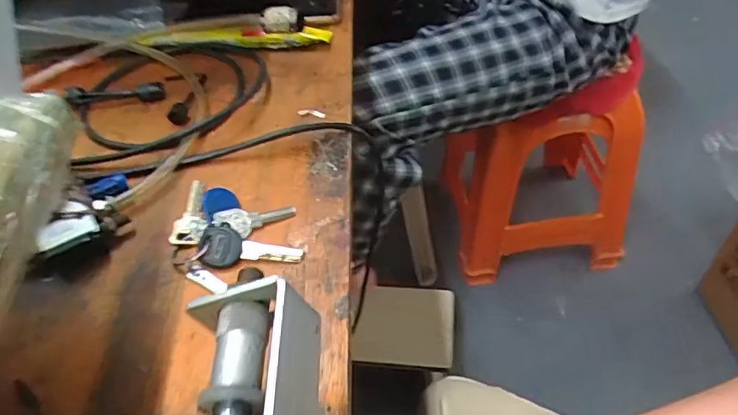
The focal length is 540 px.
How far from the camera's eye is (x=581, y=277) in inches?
47.32

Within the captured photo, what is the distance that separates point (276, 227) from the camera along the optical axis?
381 mm

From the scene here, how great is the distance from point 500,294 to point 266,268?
2.924ft

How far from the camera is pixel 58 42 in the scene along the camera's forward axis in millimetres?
544

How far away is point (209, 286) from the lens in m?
0.35

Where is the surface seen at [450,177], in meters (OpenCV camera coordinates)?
(0.216, -0.078, 1.432)

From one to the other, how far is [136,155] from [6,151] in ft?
0.67

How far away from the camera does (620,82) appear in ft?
2.88

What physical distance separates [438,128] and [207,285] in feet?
1.40

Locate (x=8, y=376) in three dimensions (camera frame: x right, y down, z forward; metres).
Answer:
(-0.205, 0.096, 0.310)

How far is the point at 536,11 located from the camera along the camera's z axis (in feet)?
2.38

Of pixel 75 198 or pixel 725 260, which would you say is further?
pixel 725 260

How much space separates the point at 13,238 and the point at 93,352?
12.8 cm

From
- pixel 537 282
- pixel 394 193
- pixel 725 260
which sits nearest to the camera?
pixel 394 193

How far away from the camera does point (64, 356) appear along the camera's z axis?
0.32m

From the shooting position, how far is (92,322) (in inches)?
13.24

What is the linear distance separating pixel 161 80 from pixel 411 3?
0.51 meters

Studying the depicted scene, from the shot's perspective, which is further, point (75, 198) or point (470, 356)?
point (470, 356)

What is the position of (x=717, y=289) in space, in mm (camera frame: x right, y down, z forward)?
(676, 160, 1059)

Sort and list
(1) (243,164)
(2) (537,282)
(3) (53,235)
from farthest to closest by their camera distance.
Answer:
(2) (537,282)
(1) (243,164)
(3) (53,235)

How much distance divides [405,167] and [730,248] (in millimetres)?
723

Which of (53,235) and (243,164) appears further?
(243,164)

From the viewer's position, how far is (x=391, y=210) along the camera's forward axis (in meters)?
0.73
